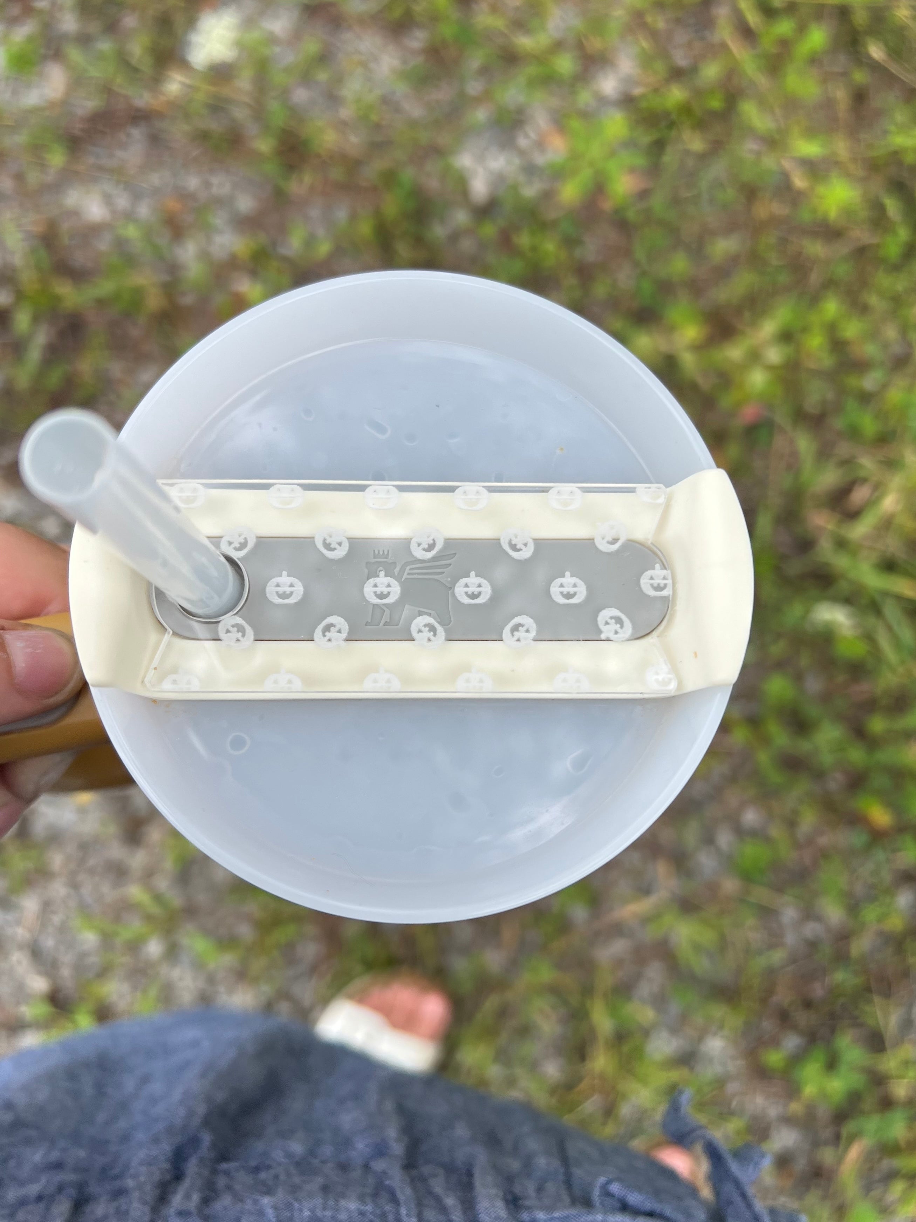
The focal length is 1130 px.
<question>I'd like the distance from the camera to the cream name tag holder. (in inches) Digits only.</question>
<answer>6.5</answer>
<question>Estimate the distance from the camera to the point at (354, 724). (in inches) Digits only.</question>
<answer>6.8</answer>
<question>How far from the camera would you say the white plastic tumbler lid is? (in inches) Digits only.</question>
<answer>6.9</answer>
